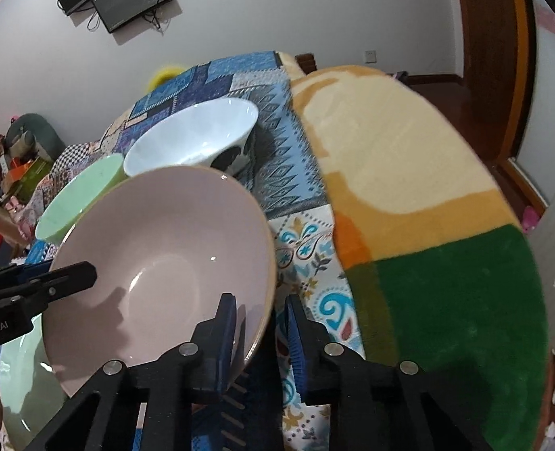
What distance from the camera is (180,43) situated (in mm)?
1040

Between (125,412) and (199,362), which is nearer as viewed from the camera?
(125,412)

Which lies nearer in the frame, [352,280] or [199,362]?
[199,362]

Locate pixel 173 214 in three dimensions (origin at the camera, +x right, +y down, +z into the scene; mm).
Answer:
(-72, -8, 162)

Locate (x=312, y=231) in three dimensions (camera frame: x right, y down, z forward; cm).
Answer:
(2.1, 0.3, 15.1)

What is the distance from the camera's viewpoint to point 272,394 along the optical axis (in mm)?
100

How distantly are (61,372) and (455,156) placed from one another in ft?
0.962

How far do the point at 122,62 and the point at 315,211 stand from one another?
5.119 ft

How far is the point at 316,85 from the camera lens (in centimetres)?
24.5

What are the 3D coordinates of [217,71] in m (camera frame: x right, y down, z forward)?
(-0.151, -0.417, 0.565)

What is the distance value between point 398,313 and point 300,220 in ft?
0.271

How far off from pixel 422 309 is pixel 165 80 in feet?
5.124

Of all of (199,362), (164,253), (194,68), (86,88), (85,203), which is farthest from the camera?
(86,88)

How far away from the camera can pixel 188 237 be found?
0.161m

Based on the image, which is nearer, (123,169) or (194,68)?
(123,169)

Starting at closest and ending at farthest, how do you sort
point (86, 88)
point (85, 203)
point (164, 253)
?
1. point (164, 253)
2. point (85, 203)
3. point (86, 88)

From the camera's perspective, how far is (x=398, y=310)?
10.8 cm

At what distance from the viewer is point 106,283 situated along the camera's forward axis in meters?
0.146

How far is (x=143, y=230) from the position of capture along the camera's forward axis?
164 mm

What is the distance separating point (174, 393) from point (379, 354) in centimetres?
9.0

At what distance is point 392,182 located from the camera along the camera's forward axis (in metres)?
0.154

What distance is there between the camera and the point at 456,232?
119 mm

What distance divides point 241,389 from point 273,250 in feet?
0.235
